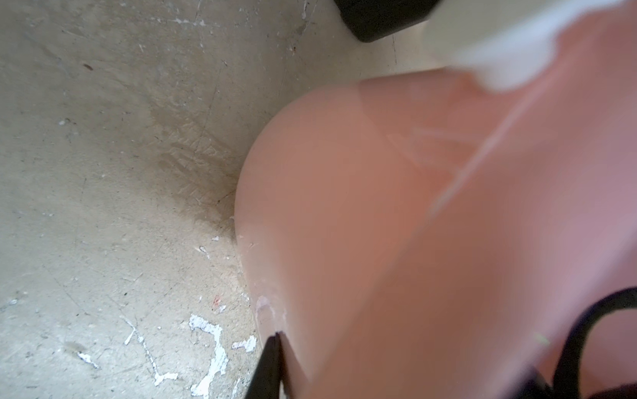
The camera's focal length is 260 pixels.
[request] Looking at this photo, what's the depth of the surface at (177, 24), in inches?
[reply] 6.6 inches.
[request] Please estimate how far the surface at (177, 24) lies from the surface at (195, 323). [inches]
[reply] 7.9 inches.
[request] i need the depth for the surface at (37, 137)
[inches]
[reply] 5.0 inches.
